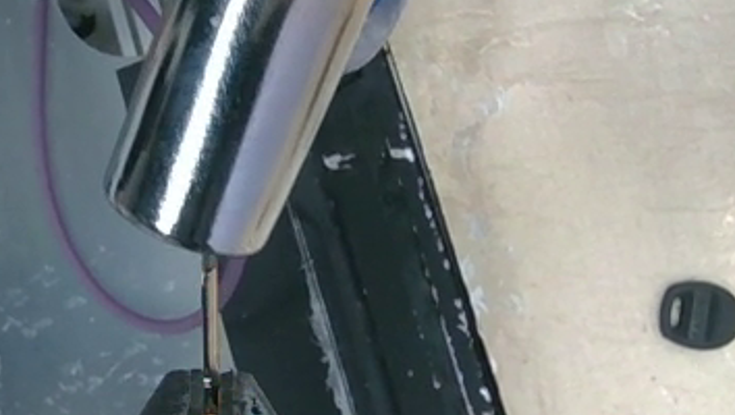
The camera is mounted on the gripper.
In the comparison between the point at (21, 270) and the point at (625, 194), the closer to the camera is the point at (625, 194).
The point at (632, 227) is at a depth of 38.9 centimeters.
Along the camera's viewing axis, the point at (252, 241) is 11.8 centimeters out.
The distance from the camera to the point at (619, 378) comes out to 38.8 centimeters.
The depth of the point at (214, 214) is 11.3 centimeters.
Measured from the camera, the point at (158, 96) is 11.1 centimeters away.
Measured in 3D, the distance from the point at (625, 194) to the point at (21, 270) is 29.5 centimeters.
